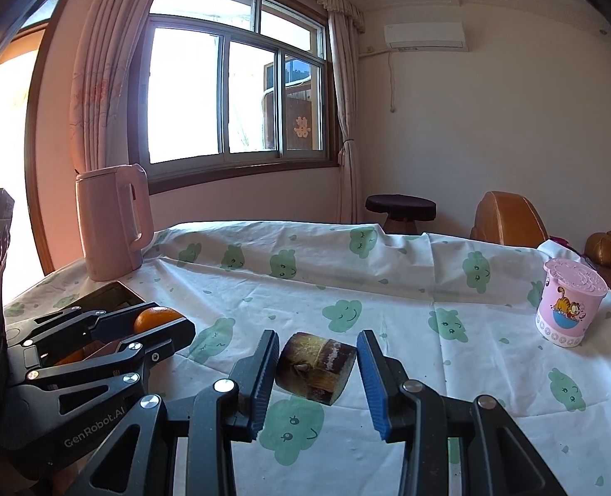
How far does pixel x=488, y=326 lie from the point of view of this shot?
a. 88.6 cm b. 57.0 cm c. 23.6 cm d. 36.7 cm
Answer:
c. 23.6 cm
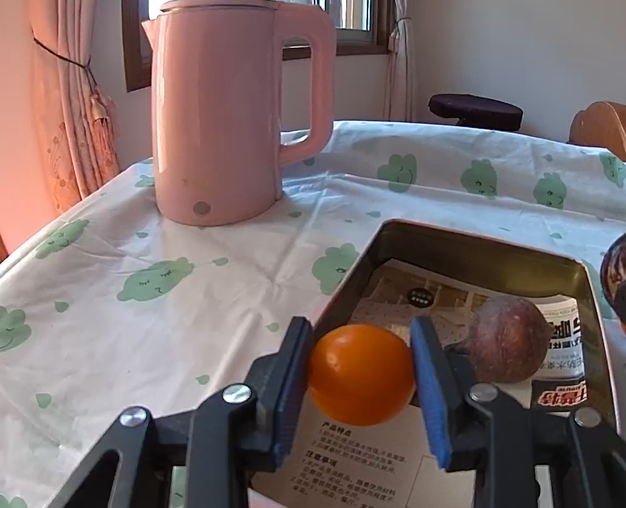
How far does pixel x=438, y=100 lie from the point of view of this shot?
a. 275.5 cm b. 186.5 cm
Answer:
b. 186.5 cm
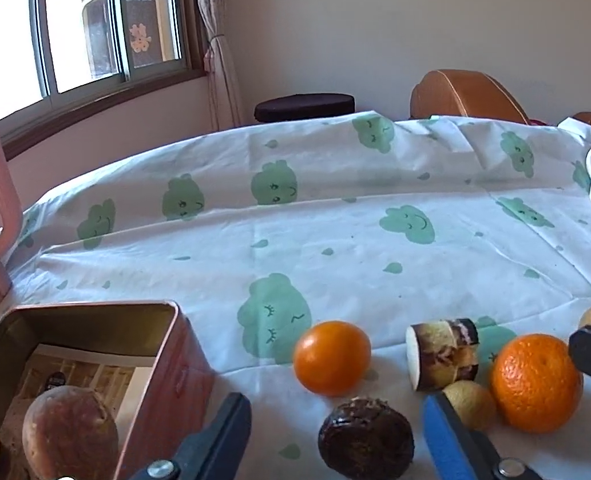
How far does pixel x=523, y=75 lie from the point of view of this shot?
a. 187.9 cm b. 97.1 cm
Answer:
a. 187.9 cm
